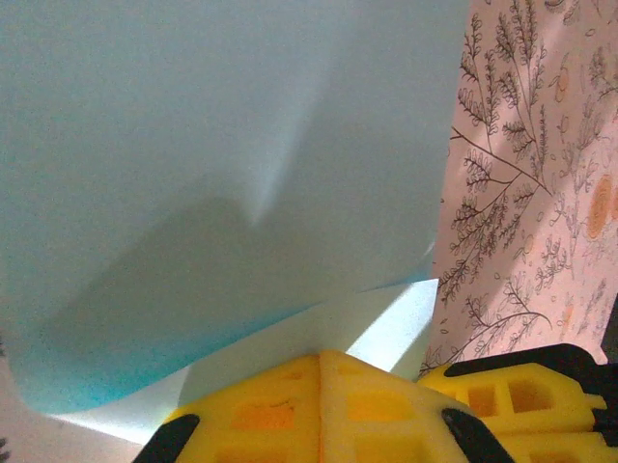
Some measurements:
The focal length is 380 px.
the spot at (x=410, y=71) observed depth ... 9 cm
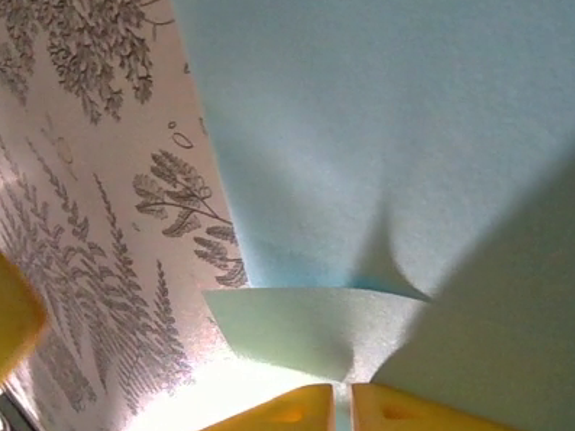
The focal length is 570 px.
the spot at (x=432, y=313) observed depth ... 7 cm
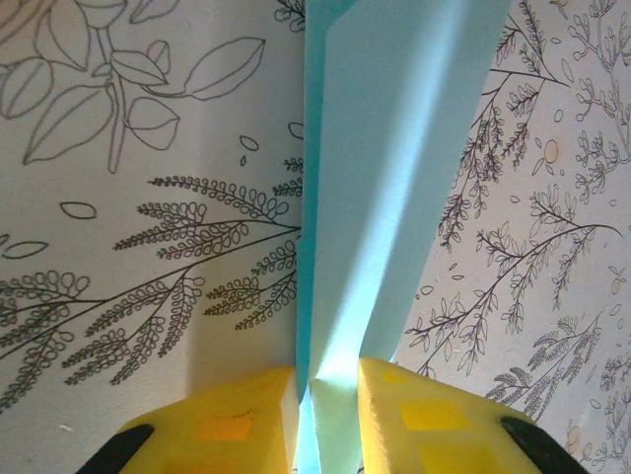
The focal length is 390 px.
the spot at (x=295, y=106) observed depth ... 9 cm
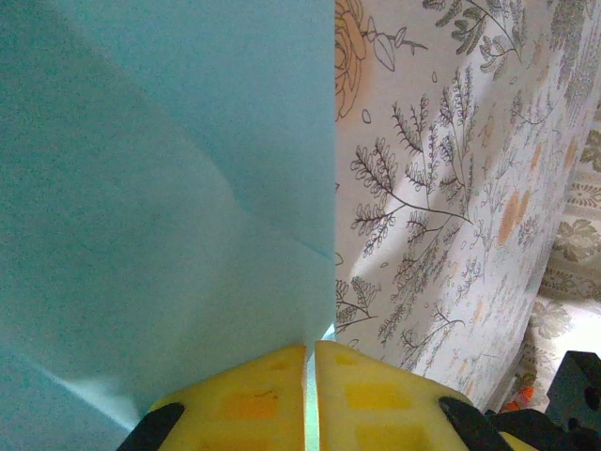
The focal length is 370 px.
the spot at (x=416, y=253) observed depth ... 14 cm
